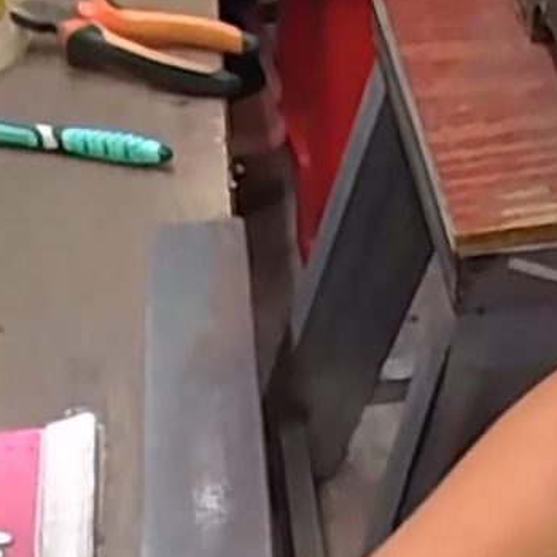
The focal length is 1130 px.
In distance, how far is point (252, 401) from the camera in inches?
19.61

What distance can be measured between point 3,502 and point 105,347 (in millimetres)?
88

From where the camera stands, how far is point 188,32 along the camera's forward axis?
2.277 feet

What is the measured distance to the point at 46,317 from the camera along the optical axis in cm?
54.6

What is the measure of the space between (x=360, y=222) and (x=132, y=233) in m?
0.42

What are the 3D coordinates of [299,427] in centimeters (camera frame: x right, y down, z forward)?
(2.4, 15.2, 119.4)

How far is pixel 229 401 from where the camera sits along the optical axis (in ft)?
1.63

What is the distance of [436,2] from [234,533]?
1.543 ft

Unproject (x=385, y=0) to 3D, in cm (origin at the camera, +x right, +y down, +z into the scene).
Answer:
(7.8, -20.3, 80.9)

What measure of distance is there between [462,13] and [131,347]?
39.3cm

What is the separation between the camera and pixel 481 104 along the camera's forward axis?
0.70 metres

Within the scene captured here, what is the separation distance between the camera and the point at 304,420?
119.5cm

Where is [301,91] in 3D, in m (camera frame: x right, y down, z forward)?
(0.032, -0.258, 1.546)

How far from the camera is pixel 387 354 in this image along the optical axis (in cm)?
115.4

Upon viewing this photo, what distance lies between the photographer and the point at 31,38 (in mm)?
701

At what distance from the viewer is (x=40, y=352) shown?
533 mm
